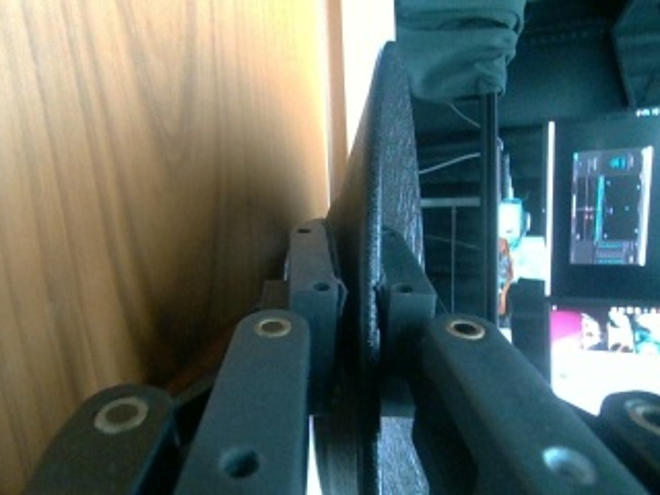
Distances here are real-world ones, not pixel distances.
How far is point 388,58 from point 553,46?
1885mm

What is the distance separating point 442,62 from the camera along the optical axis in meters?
1.038

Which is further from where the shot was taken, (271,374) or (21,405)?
(21,405)

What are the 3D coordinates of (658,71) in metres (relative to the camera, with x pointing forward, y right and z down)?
(1.675, 1.186, -0.639)

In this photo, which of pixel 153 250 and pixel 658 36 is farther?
pixel 658 36

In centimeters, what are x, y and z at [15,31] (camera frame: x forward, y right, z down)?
(10.3, -7.6, -5.2)

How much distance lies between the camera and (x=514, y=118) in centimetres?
148.9

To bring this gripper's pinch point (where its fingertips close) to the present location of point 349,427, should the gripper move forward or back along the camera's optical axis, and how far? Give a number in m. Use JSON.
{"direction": "back", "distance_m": 0.028}

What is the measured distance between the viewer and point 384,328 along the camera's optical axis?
82 millimetres

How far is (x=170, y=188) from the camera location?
0.499ft

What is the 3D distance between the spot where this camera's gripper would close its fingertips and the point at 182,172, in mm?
79

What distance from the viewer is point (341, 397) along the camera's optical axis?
0.089 metres

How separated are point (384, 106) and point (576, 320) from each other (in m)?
1.618

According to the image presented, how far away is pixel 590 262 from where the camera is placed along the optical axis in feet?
4.823

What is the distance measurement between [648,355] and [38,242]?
176.0 centimetres

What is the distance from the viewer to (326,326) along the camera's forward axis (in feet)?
0.268

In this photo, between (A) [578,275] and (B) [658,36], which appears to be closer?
(A) [578,275]

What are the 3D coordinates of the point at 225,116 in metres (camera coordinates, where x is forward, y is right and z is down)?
(0.182, -0.043, -0.054)

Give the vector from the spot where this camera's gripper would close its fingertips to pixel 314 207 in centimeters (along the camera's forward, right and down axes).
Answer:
(14.9, -1.2, -3.0)

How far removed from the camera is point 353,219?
0.098 metres

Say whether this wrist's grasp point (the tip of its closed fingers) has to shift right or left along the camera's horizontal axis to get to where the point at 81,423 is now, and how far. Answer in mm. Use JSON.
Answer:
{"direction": "left", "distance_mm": 33}

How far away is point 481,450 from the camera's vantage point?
0.055 metres

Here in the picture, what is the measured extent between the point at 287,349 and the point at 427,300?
0.091 feet

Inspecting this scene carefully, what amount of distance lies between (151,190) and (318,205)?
0.132 m

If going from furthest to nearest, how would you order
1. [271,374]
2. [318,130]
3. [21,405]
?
[318,130], [21,405], [271,374]

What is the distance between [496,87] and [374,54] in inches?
30.04

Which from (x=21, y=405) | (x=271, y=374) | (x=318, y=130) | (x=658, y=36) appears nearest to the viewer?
(x=271, y=374)
